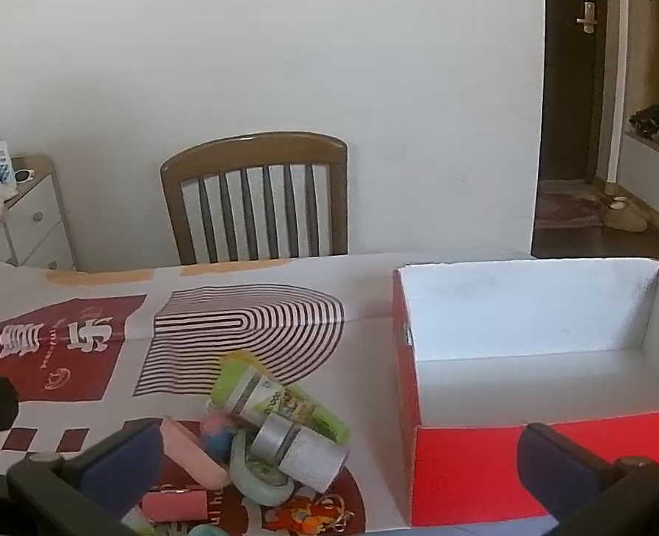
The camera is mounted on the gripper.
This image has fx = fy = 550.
**Taking 2.4 m as the threshold, is pixel (531, 52) beyond it from the camera? True or false?**
False

**Taking 0.04 m as the threshold, is pixel (629, 489) beyond it from the camera? True or false?**
True

**Taking 7 m as the threshold, is pixel (584, 53) beyond it from the camera? True or false?**
False

